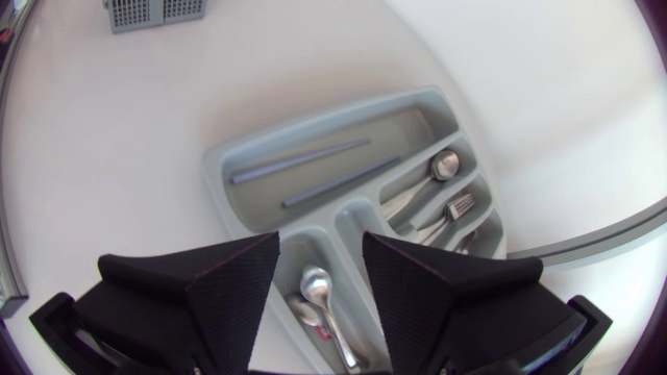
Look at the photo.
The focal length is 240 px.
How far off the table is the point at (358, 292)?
1.6 inches
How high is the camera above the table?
8.4 inches
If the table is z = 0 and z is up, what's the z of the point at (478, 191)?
1.6 inches
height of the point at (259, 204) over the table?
0.0 inches
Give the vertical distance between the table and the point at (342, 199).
1.7 inches
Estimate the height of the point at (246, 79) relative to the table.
0.0 inches
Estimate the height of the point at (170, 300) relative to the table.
5.9 inches
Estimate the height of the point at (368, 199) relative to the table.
1.8 inches
